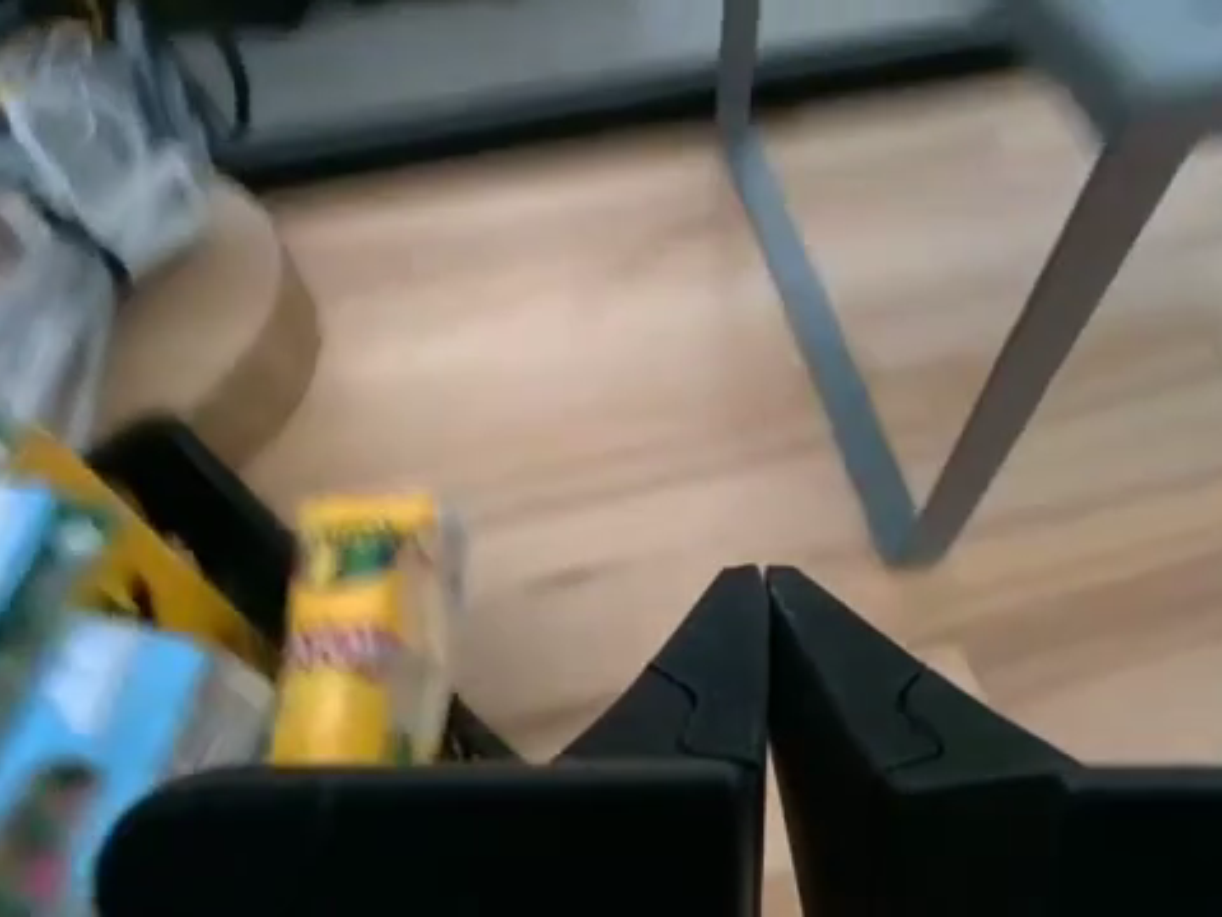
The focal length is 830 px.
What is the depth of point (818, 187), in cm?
34.7
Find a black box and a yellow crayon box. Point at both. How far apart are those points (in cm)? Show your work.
Black box: at (199, 510), depth ≈ 20.5 cm
Yellow crayon box: at (352, 635), depth ≈ 14.3 cm
Difference in the image plane ≈ 6.6 cm
Depth difference = 20.5 − 14.3 = 6.2 cm
Distance = √(difference in the image plane² + depth difference²) = √(6.6² + 6.2²) = 9.1 cm
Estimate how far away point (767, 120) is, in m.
0.372
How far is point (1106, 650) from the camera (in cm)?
23.1
